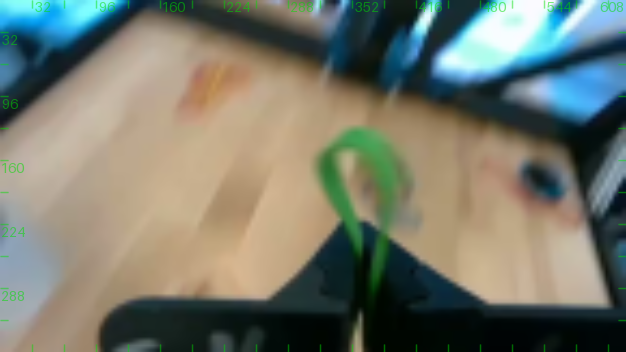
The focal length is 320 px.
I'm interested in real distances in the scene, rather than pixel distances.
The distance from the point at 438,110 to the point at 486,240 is 8.6 inches.
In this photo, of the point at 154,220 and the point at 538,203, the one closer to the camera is the point at 154,220.
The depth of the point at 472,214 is 15.5 inches.
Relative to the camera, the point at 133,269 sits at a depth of 11.3 inches.
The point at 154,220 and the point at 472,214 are 14.5 inches apart.
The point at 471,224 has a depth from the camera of 15.2 inches.
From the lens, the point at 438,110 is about 19.6 inches away.
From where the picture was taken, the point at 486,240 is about 14.9 inches away.
